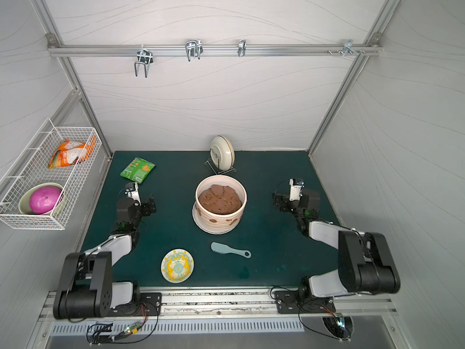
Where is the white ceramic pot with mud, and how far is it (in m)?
(220, 204), 0.890 m
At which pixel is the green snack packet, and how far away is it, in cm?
(138, 170), 111.5 cm
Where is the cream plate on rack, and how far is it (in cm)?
(222, 154), 101.2 cm
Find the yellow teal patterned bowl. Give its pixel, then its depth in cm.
(177, 264), 83.1 cm
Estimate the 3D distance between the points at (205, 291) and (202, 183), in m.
0.402
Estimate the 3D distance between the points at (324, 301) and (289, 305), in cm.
12.0
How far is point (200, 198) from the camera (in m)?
0.909
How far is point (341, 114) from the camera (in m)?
1.021
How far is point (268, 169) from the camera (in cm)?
116.4
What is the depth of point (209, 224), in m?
0.865
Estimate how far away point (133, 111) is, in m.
1.067
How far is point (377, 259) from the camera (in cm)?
48.5
